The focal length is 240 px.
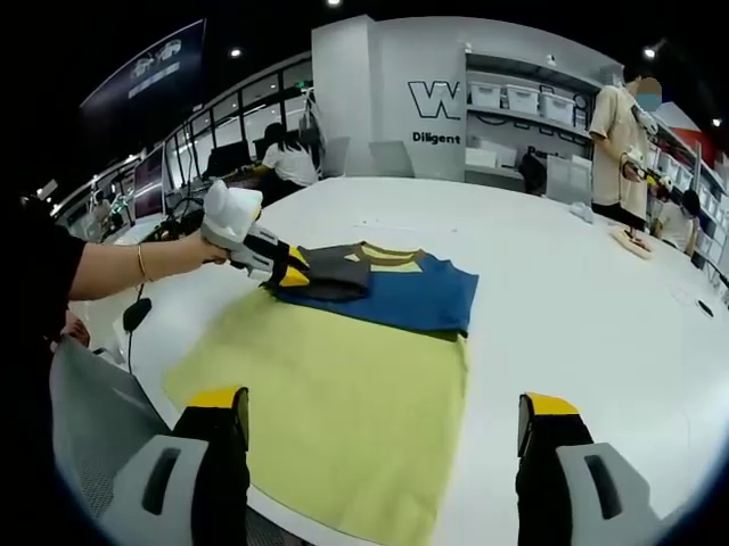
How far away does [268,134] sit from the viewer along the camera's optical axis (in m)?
1.665

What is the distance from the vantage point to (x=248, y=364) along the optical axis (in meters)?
0.261

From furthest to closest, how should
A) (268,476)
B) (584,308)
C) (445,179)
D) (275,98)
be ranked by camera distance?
(275,98) > (445,179) > (584,308) > (268,476)

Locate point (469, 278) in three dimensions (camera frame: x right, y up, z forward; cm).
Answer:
(15.0, 1.1, 37.4)

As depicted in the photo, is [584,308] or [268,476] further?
[584,308]

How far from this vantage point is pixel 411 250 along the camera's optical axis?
464 millimetres

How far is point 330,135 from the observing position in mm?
2216

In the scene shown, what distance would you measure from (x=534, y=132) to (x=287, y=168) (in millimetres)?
2501

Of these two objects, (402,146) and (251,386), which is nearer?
(251,386)

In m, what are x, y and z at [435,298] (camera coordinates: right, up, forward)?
(0.083, -0.019, 0.339)

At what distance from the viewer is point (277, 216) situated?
714 millimetres

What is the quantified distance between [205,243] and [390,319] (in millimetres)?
268

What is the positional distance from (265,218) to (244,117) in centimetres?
404.3

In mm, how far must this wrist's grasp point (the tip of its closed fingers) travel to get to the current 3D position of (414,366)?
135

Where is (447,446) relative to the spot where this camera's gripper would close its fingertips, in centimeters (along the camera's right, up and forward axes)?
(5.1, -9.2, 4.9)

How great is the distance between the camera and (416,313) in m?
0.317

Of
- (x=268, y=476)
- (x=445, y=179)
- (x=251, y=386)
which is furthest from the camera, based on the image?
(x=445, y=179)

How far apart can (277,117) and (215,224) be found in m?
3.958

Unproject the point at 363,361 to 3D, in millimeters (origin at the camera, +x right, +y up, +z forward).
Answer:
(-16, -87, 265)

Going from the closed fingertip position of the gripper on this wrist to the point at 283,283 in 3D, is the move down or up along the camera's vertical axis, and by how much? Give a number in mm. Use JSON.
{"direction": "up", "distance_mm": 57}

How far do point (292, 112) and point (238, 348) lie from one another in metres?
3.881

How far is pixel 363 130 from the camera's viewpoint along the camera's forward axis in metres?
2.127

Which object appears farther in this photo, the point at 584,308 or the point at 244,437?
the point at 584,308

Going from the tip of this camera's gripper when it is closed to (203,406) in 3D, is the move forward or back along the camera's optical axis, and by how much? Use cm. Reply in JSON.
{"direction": "back", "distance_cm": 5.6}

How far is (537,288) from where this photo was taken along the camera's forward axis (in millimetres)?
351

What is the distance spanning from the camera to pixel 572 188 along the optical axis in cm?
132.8

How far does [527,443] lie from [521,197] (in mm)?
1031
